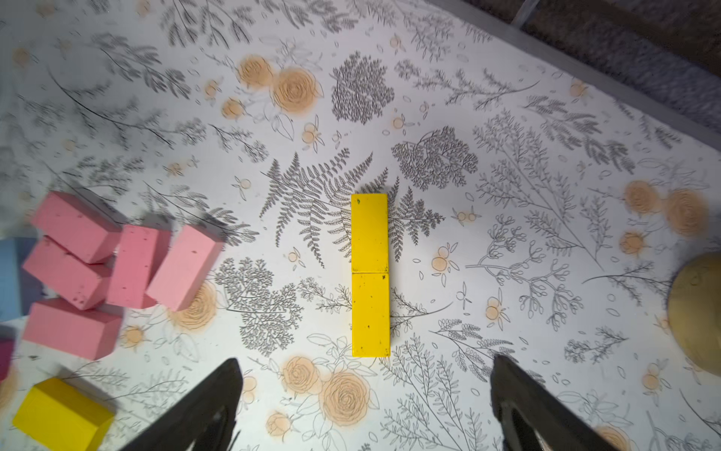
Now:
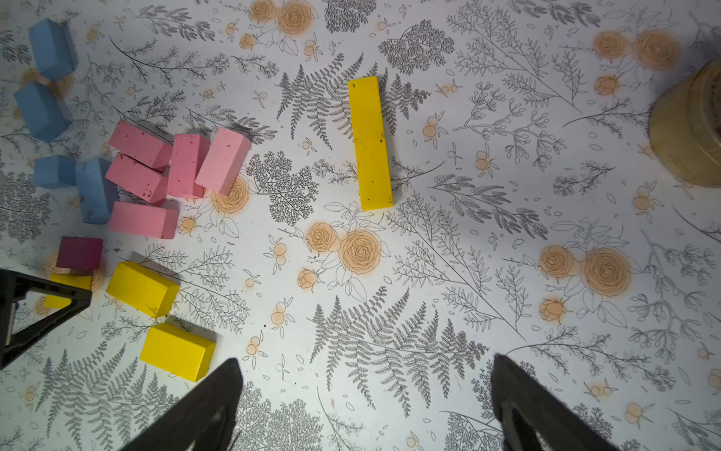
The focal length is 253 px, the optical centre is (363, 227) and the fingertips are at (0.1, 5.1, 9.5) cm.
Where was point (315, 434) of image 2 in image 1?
out of view
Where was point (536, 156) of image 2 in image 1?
[551, 312]
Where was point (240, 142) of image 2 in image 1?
[209, 249]
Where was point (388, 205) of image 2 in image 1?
[383, 354]
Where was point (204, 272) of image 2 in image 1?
[149, 401]
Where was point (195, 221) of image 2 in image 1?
[143, 333]
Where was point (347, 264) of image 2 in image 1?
[328, 412]
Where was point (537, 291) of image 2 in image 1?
out of view
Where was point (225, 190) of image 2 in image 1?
[184, 305]
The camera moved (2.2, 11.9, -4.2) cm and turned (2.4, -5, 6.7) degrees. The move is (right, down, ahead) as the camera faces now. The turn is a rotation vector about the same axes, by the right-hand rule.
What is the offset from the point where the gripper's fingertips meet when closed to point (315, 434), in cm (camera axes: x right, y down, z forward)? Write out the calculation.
In image 1: out of view, so can't triangulate
Estimated depth ≈ 22.9 cm
Right of the camera ≈ -4.4 cm
Down from the camera ≈ 17.5 cm
Offset = (right, down, depth) - fingertips = (-4.4, 17.5, 22.9) - (0.1, 5.1, 9.5) = (-4.5, 12.4, 13.4) cm
Would the fingertips close on that exact spot? no
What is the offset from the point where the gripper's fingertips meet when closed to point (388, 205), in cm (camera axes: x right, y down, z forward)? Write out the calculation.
In image 1: (383, 354)
Lens distortion: small
Without the rotation = (383, 354) rotated by (-2.4, 5, -6.7) degrees = (422, 365)
Shift in y = 365 - 205 = 160 px
Pixels from centre = 365 - 227 = 138 px
Depth = (focal length · move down - pixels from centre · move ahead) / shift = (253 · 11.9 - 138 · (-4.2)) / 160 = (3010.7 - (-579.6)) / 160 = 3590.3 / 160 = 22.4 cm
Right of the camera = (x - centre x) · depth / focal length = (388 - 363) · 22.4 / 253 = 2.2 cm
Down from the camera = (y - centre y) · depth / focal length = (205 - 227) · 22.4 / 253 = -1.9 cm
Offset = (right, down, depth) - fingertips = (2.2, -1.9, 22.4) - (0.1, 5.1, 9.5) = (2.1, -7.0, 12.9) cm
Would the fingertips close on that exact spot? no
